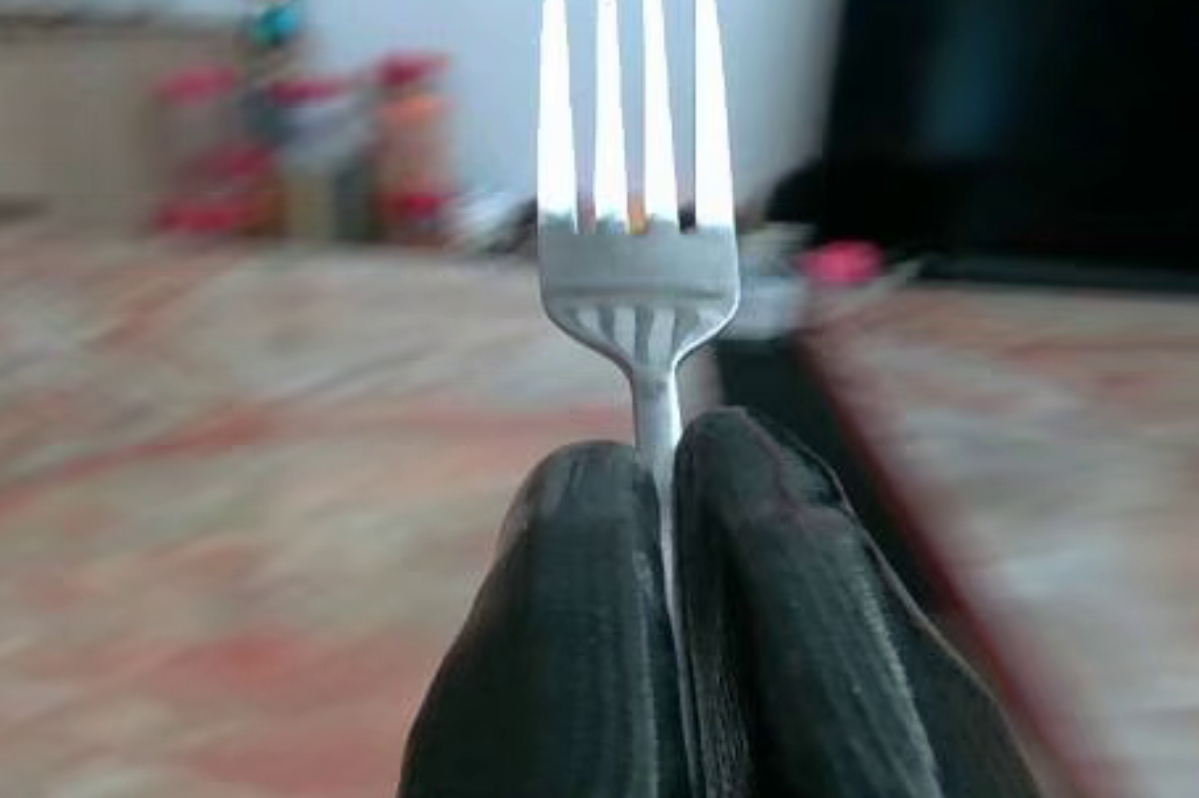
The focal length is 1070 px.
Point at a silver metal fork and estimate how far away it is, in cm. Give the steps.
Location: (641, 296)
Endpoints: (538, 249), (732, 235)
Apparent size = √((732 − 538)² + (249 − 235)²) = 195 px
True size ≈ 2.4 cm
Distance = focal length × true size ÷ apparent size = 1070 × 2.4 ÷ 195 = 13.2 cm
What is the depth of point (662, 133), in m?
0.14
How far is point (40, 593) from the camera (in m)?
0.40
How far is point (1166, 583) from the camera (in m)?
0.44
